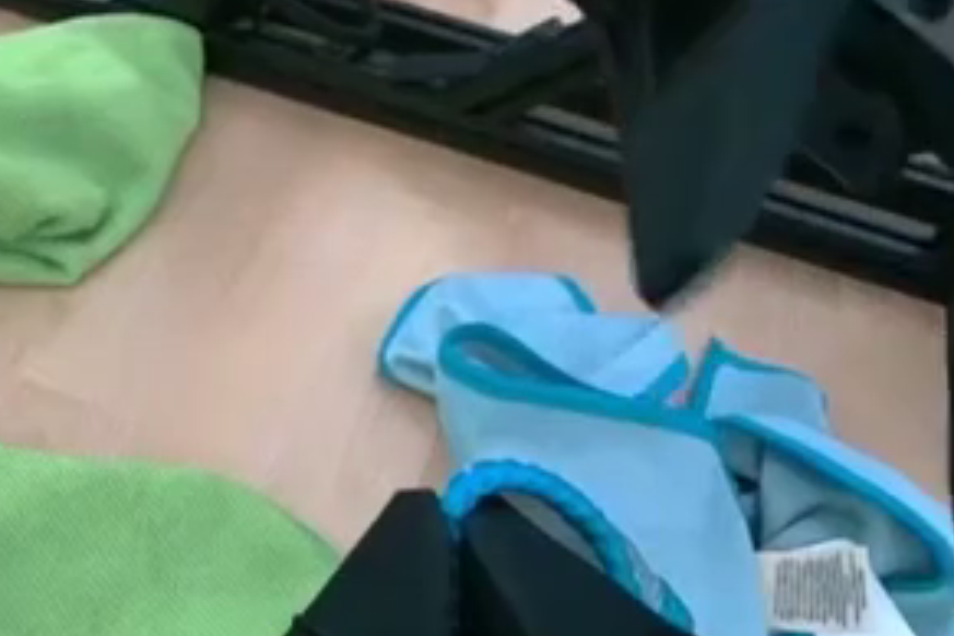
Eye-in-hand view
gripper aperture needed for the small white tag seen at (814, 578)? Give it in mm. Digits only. 28
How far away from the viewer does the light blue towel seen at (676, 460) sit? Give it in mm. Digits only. 332
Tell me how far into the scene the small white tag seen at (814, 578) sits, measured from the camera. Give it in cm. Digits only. 31.2
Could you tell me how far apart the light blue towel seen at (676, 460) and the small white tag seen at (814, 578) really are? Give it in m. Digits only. 0.052
